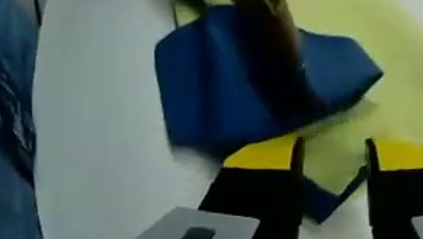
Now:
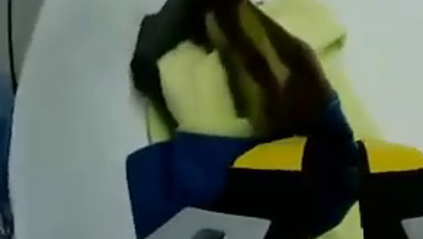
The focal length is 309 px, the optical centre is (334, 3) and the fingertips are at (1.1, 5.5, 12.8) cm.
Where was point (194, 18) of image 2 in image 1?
out of view
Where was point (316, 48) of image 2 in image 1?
out of view
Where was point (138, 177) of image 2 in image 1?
[168, 61]
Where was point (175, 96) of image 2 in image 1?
out of view
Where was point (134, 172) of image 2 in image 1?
[163, 60]
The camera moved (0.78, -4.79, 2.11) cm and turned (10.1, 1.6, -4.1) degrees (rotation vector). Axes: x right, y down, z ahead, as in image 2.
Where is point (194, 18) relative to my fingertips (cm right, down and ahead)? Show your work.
Same point in image 1: out of view, so can't triangulate
Estimated depth ≈ 22.6 cm
Right of the camera ≈ -11.1 cm
Down from the camera ≈ 1.2 cm
Offset = (right, down, depth) − fingertips = (-11.1, 1.2, 22.6) − (1.1, 5.5, 12.8) = (-12.2, -4.3, 9.8) cm
Would the fingertips close on that exact spot? no
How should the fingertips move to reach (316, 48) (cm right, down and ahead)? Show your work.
Same point in image 1: out of view, so can't triangulate
Estimated depth ≈ 24.2 cm
Right of the camera = (x − centre x) × depth ÷ focal length = (316 − 334) × 24.2 ÷ 309 = -1.4 cm
Down from the camera = (y − centre y) × depth ÷ focal length = (48 − 3) × 24.2 ÷ 309 = 3.5 cm
Offset = (right, down, depth) − fingertips = (-1.4, 3.5, 24.2) − (1.1, 5.5, 12.8) = (-2.5, -2.0, 11.4) cm
Would the fingertips close on that exact spot? no
